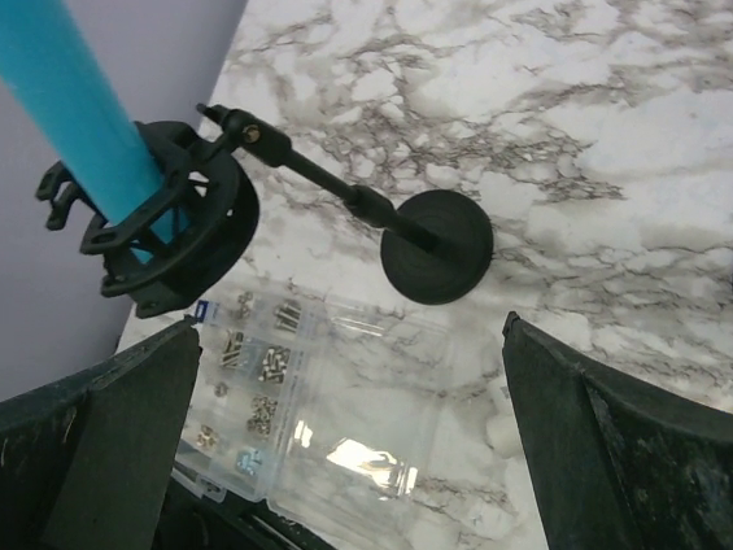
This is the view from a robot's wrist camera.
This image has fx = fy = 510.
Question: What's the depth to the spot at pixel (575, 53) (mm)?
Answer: 454 mm

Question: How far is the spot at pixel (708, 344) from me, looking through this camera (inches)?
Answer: 14.2 in

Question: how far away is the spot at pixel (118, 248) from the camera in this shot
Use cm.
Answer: 20.7 cm

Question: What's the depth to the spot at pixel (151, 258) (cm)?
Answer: 21.9 cm

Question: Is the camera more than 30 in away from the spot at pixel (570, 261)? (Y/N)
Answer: N

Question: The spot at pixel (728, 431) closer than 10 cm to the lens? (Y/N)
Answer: Y

